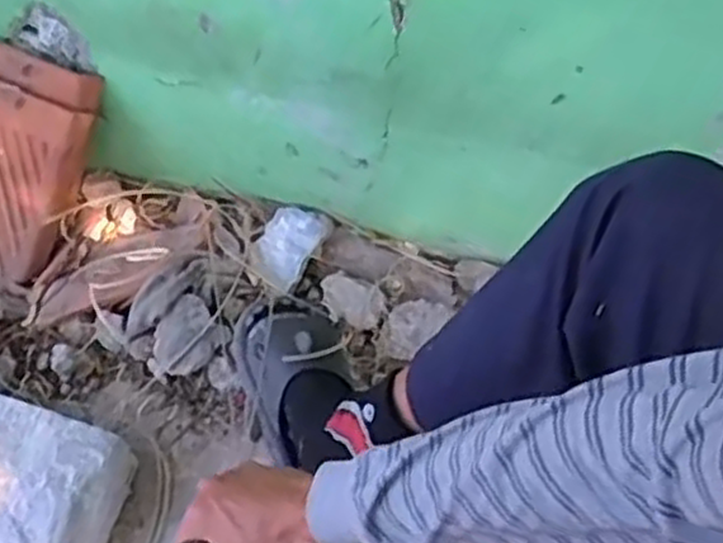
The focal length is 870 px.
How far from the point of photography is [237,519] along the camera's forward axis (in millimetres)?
664

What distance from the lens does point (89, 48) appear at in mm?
989

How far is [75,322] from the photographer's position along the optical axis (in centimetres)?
106.6

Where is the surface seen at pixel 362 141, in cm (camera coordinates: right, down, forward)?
(-0.1, -15.0, 100.1)

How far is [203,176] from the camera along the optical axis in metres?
1.14

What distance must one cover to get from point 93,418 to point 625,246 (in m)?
0.67

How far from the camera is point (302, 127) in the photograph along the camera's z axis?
100.8 cm

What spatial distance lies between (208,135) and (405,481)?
606 millimetres

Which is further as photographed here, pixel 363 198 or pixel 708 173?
pixel 363 198

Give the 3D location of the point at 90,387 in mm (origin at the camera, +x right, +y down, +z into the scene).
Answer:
(-338, 144, 1064)

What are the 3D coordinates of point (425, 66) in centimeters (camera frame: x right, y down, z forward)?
(6.3, -20.7, 88.3)

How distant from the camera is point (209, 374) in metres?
1.07

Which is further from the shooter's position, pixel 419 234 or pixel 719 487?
pixel 419 234

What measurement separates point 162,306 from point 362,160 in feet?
0.99

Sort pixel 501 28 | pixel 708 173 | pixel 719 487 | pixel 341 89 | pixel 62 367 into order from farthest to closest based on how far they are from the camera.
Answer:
pixel 62 367
pixel 341 89
pixel 501 28
pixel 708 173
pixel 719 487

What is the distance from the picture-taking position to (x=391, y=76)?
0.91 meters

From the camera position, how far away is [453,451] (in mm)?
577

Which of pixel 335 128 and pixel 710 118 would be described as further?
pixel 335 128

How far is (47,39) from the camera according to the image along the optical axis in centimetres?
99.4

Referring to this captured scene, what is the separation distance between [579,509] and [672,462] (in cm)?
9.4

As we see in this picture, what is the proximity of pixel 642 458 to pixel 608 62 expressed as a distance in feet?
1.50

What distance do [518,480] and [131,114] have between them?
0.73m

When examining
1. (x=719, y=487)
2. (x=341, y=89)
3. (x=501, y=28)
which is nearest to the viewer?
(x=719, y=487)
